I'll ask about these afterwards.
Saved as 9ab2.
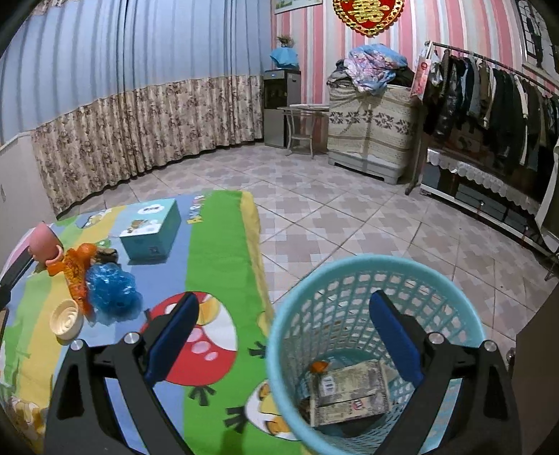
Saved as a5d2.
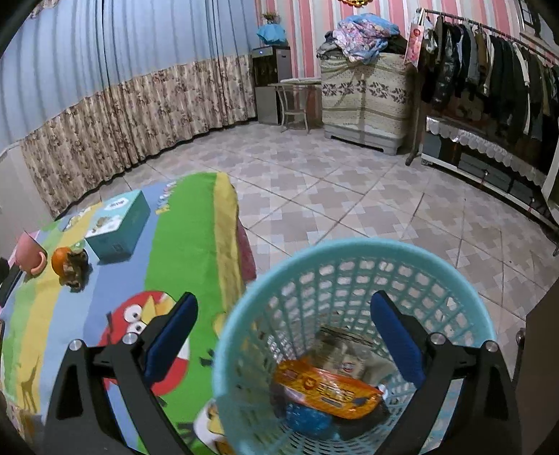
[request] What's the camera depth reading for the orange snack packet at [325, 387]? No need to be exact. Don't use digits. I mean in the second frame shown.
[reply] twenty-three centimetres
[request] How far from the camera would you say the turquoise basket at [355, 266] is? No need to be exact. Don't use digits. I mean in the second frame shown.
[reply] twenty-three centimetres
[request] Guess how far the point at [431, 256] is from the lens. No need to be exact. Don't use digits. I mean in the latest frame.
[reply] nineteen centimetres
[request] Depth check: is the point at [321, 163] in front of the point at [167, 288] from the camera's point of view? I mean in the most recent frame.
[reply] no
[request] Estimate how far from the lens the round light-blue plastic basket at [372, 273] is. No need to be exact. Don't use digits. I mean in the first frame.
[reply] twenty-eight centimetres
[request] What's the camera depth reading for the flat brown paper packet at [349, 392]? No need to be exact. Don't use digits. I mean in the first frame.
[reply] twenty-five centimetres
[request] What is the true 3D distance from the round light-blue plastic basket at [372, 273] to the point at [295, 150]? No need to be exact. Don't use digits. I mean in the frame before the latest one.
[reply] two hundred fifty-one centimetres
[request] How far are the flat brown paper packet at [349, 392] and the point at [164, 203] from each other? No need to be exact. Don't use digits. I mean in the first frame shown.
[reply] forty-three centimetres
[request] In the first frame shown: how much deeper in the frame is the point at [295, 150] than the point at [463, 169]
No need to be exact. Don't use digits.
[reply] one hundred thirty-one centimetres
